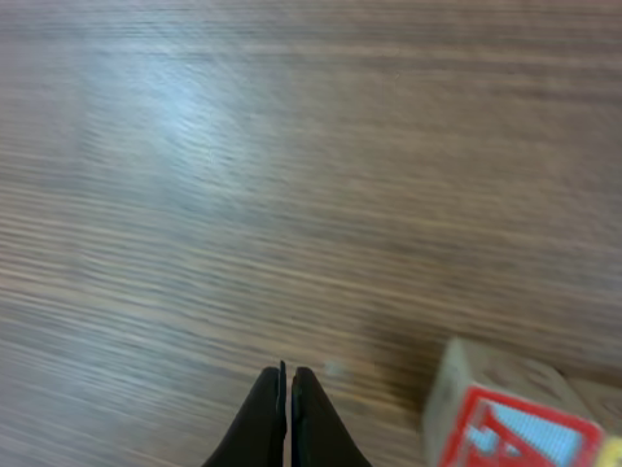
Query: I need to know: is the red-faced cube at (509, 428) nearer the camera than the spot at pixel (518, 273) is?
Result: yes
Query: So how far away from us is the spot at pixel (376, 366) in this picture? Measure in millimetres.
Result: The camera is 135 mm from the spot at pixel (376, 366).
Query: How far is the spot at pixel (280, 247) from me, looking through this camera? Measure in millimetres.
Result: It's 136 mm away.
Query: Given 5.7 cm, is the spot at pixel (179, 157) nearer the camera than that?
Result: no
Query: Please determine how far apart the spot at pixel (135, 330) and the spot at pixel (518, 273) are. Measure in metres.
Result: I'd say 0.130 m.
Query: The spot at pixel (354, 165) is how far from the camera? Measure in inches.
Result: Roughly 5.0 in from the viewpoint.
